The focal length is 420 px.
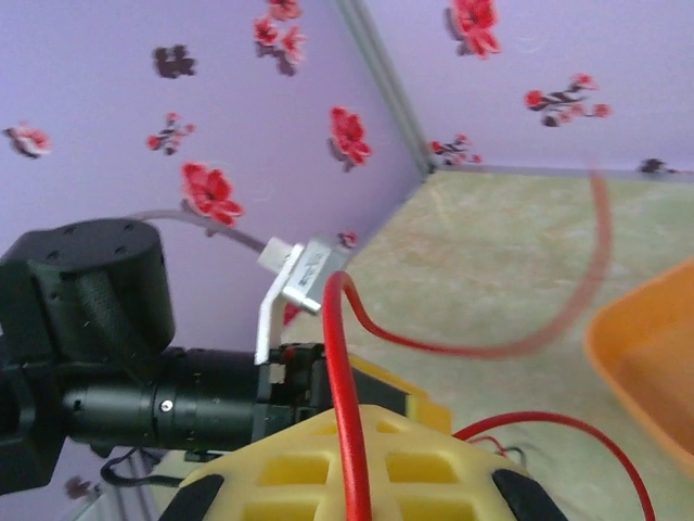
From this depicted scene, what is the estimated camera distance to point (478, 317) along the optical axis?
50.8cm

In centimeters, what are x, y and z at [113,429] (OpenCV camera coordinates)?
(-11.8, 8.4, 20.8)

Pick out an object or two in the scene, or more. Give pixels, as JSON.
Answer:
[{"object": "red cable", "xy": [338, 326]}]

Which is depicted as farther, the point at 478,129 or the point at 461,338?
the point at 478,129

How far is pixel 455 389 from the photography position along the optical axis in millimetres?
454

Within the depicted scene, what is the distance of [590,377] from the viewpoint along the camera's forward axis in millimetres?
392

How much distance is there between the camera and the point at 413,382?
489mm

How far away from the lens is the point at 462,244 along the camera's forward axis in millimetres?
620

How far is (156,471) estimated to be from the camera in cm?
59.6

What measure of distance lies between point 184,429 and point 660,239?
0.51m

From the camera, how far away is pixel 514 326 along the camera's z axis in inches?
18.70

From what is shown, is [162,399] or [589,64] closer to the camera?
[162,399]

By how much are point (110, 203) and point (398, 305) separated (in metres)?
0.42

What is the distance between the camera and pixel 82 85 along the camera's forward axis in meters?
0.53

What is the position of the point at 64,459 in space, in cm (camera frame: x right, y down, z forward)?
(-41.4, 28.7, 60.6)

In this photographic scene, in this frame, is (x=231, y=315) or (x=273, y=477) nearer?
(x=273, y=477)

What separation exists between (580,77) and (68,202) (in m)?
0.69

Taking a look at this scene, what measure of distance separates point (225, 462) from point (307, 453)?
0.044 ft
